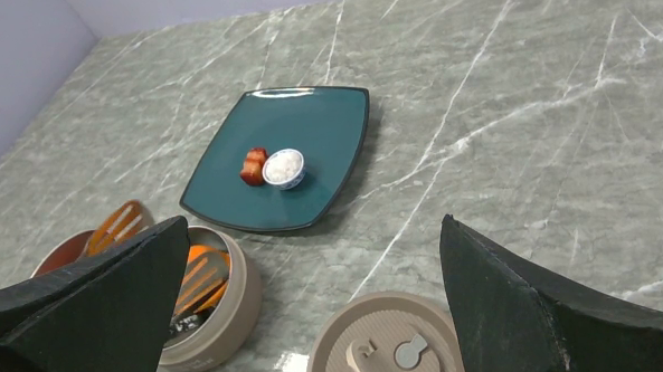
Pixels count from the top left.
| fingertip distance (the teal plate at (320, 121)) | 329 millimetres |
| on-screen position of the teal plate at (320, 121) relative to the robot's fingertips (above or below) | above |
